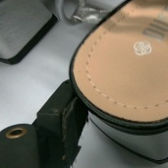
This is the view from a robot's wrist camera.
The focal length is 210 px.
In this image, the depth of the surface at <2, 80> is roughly 0.156 m.
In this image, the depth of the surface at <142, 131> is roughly 0.062 m.
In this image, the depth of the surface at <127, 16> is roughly 0.085 m.
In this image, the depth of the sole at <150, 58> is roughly 0.072 m.
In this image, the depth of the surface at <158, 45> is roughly 0.074 m.
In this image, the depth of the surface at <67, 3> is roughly 0.182 m.
